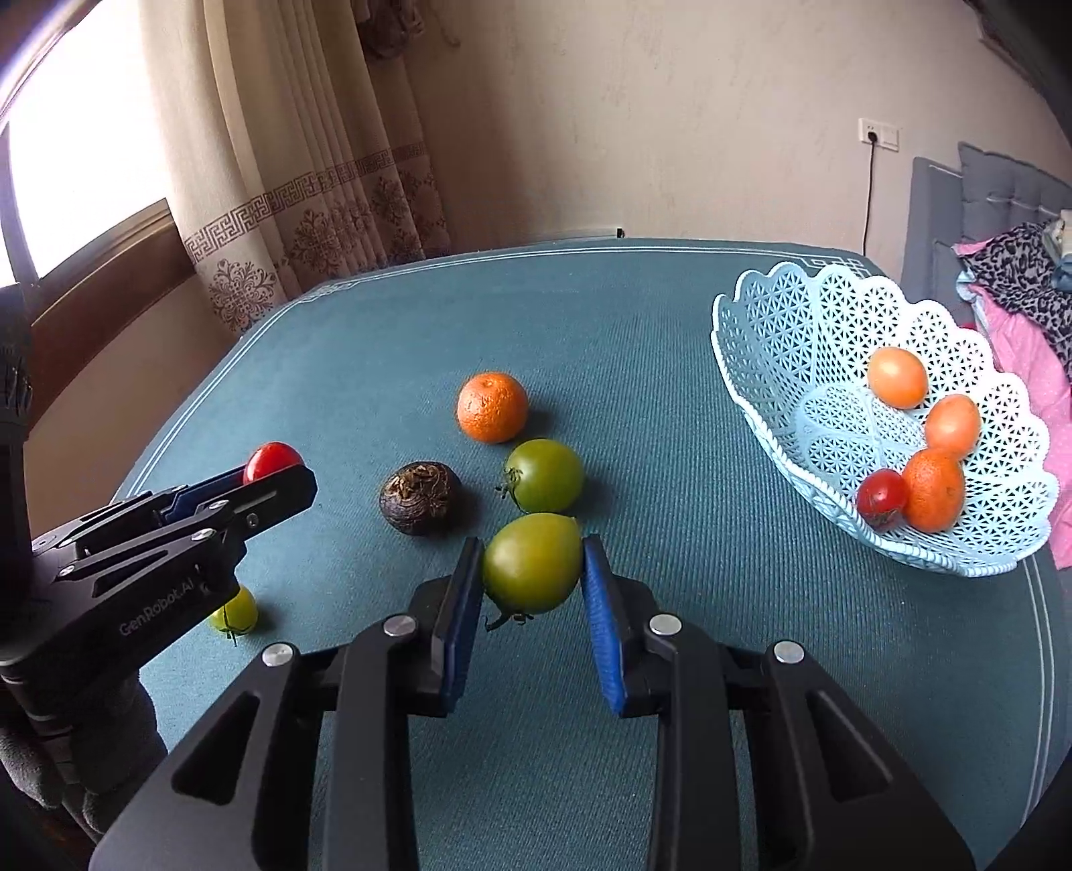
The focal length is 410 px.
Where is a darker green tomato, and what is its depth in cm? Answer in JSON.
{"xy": [543, 474], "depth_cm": 17.6}
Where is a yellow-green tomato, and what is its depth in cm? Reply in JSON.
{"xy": [533, 561], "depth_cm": 10.8}
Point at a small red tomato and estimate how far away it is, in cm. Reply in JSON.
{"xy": [880, 498], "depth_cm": 12.9}
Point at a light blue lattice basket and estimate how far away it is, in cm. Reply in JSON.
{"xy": [763, 376], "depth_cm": 20.0}
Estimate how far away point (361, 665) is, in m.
0.06
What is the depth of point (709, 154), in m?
0.97
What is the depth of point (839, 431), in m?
0.18
